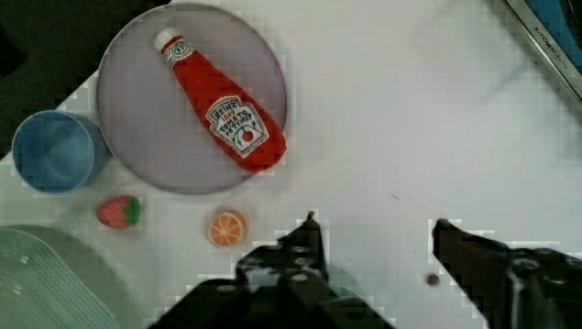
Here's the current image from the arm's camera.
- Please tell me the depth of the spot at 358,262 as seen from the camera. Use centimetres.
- 56.7 cm
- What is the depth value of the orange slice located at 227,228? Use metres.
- 0.560 m
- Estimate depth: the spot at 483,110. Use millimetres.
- 585 mm
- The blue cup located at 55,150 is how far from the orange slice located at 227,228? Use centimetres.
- 24.1 cm
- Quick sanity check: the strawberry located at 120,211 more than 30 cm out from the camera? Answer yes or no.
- Yes
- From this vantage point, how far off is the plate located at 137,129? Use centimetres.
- 55.8 cm
